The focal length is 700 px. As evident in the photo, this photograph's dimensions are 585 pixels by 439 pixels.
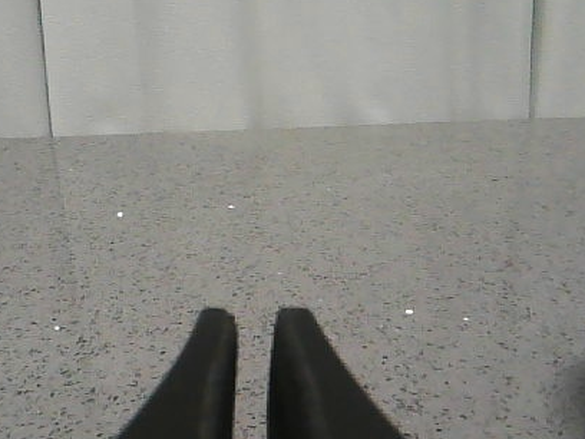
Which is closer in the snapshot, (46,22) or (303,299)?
(303,299)

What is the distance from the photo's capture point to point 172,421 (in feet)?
0.266

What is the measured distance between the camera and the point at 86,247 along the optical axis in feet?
1.359

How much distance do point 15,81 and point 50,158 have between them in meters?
0.093

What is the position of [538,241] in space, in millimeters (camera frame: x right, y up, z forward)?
(140, -12, 418)

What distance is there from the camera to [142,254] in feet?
1.332

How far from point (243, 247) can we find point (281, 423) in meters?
0.316

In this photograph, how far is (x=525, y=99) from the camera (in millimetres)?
661

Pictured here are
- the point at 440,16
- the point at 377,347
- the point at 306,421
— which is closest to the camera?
the point at 306,421

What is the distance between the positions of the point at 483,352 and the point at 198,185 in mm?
256

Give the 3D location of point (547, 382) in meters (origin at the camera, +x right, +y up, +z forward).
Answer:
(0.101, -0.064, 0.296)

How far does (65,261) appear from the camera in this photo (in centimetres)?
39.9

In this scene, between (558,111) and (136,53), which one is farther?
(558,111)

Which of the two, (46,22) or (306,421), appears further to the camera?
(46,22)

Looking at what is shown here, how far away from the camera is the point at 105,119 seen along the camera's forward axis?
0.627m

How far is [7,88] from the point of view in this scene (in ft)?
1.996

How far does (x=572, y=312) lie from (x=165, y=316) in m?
0.192

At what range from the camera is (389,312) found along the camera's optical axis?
0.347 meters

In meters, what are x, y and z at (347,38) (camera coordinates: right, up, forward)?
(0.050, 0.165, 0.635)

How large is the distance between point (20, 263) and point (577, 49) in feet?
1.679

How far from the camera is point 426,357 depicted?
312 millimetres

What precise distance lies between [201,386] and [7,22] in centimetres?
58.0

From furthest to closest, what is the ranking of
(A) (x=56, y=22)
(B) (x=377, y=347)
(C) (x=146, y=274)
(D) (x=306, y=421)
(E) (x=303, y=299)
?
1. (A) (x=56, y=22)
2. (C) (x=146, y=274)
3. (E) (x=303, y=299)
4. (B) (x=377, y=347)
5. (D) (x=306, y=421)
